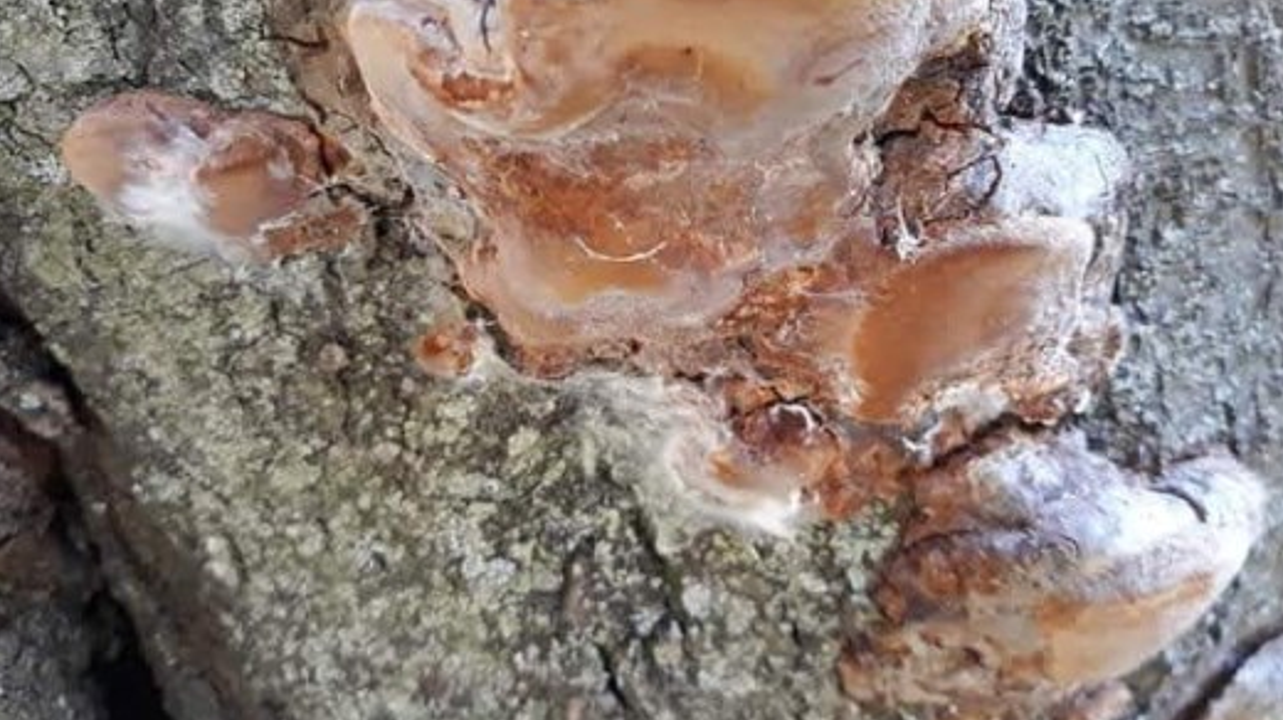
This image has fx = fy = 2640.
Sanity check: how long is the brown fungus cap at (206, 173) really?
Answer:
approximately 4.3 cm
Checking: how far is the shelf fungus cluster at (738, 200) from my camera right now?
Answer:
approximately 33.7 cm
